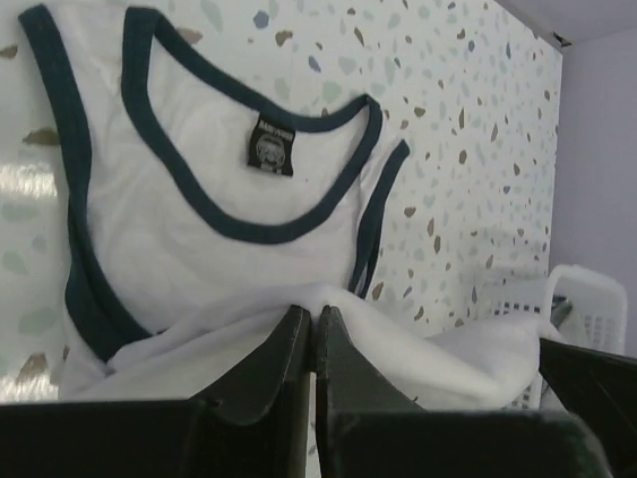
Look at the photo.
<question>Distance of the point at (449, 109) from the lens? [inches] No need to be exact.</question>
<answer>20</answer>
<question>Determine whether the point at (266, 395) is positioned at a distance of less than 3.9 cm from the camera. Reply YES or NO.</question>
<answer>NO</answer>
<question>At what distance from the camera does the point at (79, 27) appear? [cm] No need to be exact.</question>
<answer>27</answer>
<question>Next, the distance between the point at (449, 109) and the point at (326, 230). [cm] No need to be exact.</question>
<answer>23</answer>
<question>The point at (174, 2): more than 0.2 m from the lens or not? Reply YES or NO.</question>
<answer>YES</answer>
